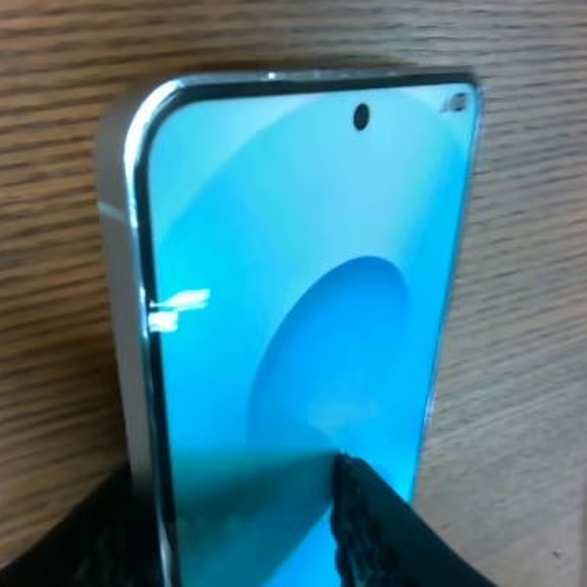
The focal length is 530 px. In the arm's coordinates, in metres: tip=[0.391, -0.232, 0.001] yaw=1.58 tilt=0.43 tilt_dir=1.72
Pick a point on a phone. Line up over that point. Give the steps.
Phone: at (282, 176)
Where the gripper would land: (251, 482)
Error right in the picture ≈ 0.003 m
Error up in the picture ≈ 0.054 m
Picture right, in the arm's axes = (cos(yaw), sin(yaw)) = (cos(1.58), sin(1.58)) = (-0.009, 1.000)
Picture up, in the arm's axes = (-sin(yaw), cos(yaw)) = (-1.000, -0.009)
Move = error right × picture right + error up × picture up = 0.003 × (-0.009, 1.000) + 0.054 × (-1.000, -0.009) = (-0.054, 0.003) m
New position = tip + move = (0.391, -0.232) + (-0.054, 0.003) = (0.337, -0.229) m
Distance to move = √((-0.054)² + 0.003²) = 0.054 m
Already lined up (within 0.02 m)? 0.054 ≥ 0.02, so no
